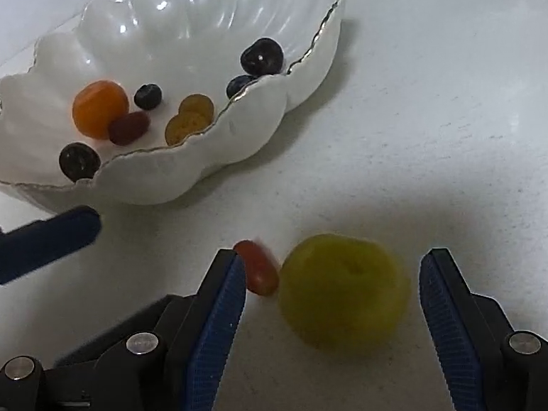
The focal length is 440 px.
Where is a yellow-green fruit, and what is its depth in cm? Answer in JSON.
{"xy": [343, 292], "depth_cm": 13.9}
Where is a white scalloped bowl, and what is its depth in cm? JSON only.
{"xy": [182, 32], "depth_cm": 37.0}
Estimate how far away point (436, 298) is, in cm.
10.0
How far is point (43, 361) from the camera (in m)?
0.176
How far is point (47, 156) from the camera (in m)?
0.268
